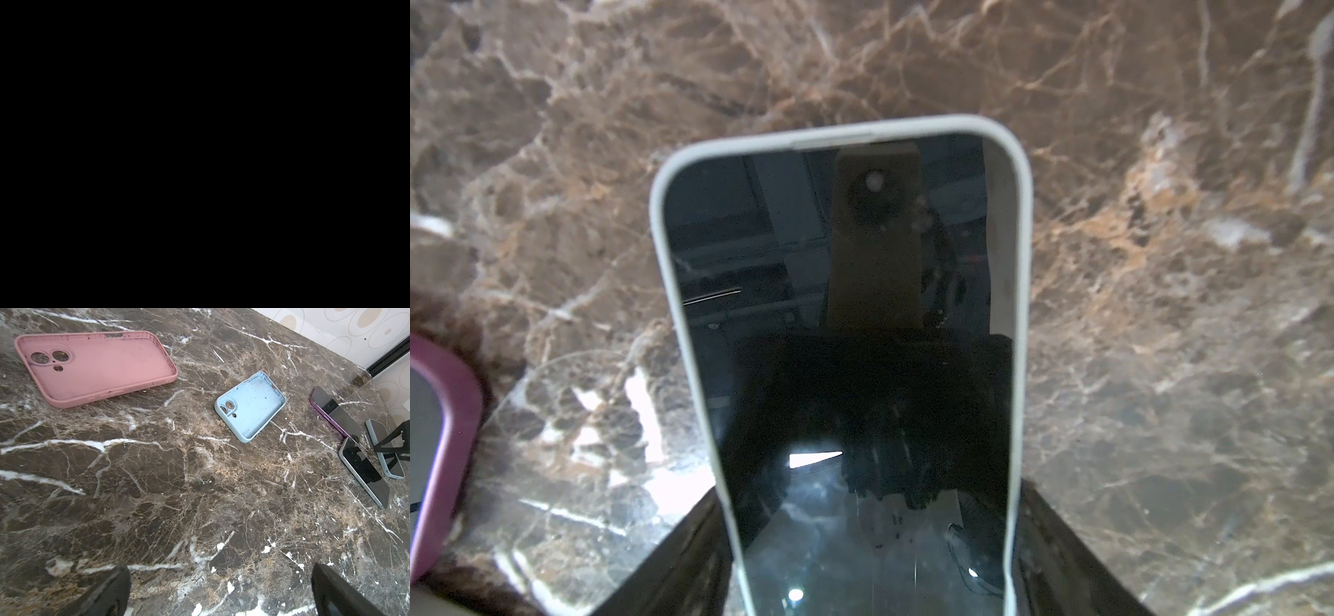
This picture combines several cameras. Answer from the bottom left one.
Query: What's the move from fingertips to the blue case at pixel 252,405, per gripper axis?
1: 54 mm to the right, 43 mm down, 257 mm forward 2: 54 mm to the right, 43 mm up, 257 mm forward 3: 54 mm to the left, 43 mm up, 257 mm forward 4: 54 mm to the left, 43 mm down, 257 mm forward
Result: 2
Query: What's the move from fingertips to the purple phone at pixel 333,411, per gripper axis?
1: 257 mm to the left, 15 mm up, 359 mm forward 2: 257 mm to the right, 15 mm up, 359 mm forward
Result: 2
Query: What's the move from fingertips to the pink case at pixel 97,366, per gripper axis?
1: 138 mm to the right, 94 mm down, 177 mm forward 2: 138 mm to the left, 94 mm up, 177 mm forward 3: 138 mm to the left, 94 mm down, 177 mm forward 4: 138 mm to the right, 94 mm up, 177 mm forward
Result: 2
